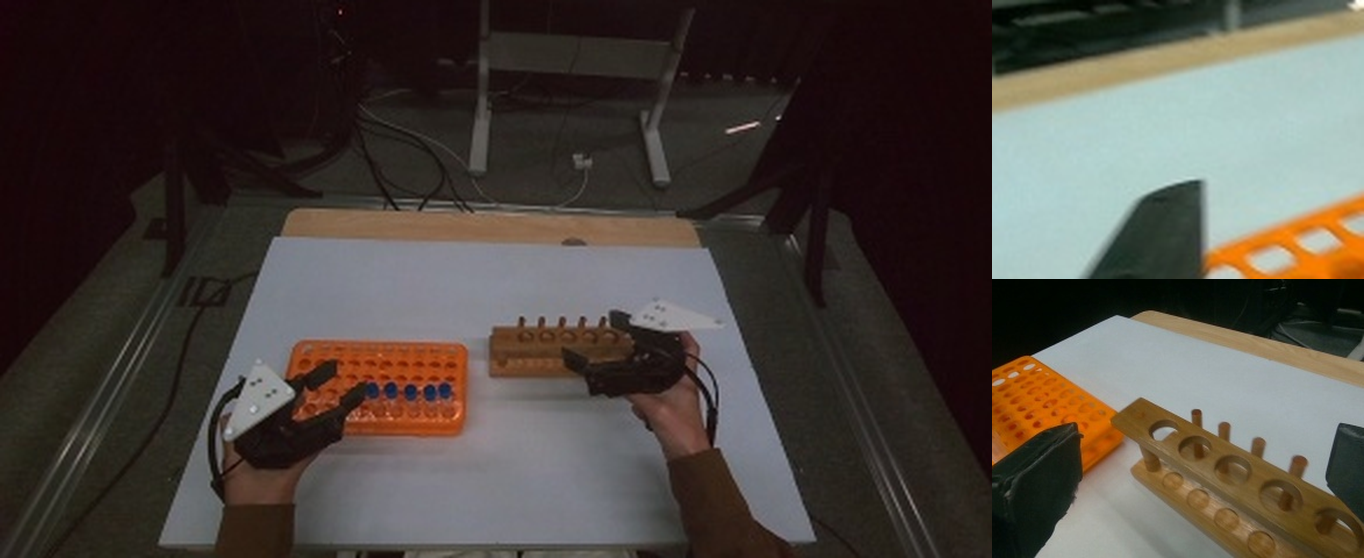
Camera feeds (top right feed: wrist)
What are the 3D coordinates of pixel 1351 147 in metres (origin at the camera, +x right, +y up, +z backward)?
(0.112, -0.005, -0.387)

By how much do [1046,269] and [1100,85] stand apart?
0.24 meters

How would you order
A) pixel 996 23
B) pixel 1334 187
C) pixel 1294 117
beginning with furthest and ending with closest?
pixel 996 23
pixel 1294 117
pixel 1334 187

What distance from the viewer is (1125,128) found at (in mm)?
422

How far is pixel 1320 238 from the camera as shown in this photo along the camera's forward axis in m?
0.30

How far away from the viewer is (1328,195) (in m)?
0.34

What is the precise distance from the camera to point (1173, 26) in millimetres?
2324

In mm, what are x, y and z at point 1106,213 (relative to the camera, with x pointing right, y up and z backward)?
(-38, -40, -342)

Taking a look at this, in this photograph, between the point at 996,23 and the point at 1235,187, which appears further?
the point at 996,23

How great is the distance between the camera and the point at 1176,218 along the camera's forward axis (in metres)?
0.09

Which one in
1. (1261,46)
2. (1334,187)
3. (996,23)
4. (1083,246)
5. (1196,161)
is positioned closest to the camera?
(1083,246)

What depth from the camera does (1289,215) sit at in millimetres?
331

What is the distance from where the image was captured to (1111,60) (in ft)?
1.85

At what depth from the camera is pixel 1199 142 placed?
0.40 m

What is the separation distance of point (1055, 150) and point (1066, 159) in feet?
0.04

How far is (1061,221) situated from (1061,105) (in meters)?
0.13

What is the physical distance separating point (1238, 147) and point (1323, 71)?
13.6cm

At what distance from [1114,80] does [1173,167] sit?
17.3cm

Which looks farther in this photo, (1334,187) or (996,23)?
(996,23)

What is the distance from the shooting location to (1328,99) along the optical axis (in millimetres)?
446

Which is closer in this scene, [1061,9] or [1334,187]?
[1334,187]

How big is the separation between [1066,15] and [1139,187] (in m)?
2.12

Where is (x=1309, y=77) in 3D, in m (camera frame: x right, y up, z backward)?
(0.103, 0.049, -0.478)
